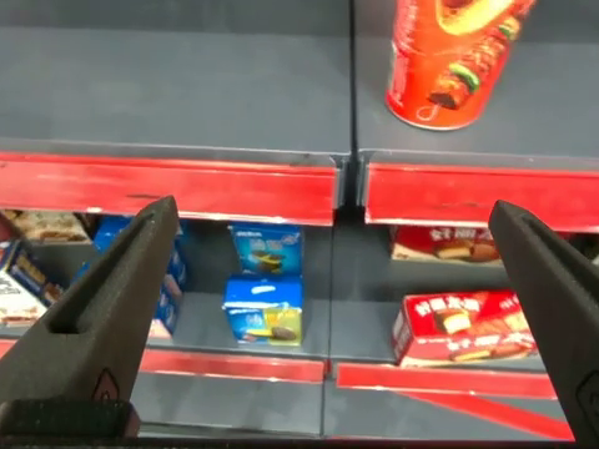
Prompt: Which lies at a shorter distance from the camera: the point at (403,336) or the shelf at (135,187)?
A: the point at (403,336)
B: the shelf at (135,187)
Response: B

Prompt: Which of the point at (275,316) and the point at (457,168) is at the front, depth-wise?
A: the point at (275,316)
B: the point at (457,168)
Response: B

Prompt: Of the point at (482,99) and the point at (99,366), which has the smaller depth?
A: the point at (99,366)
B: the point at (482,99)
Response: A

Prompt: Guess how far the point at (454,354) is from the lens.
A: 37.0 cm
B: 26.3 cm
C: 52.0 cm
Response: C

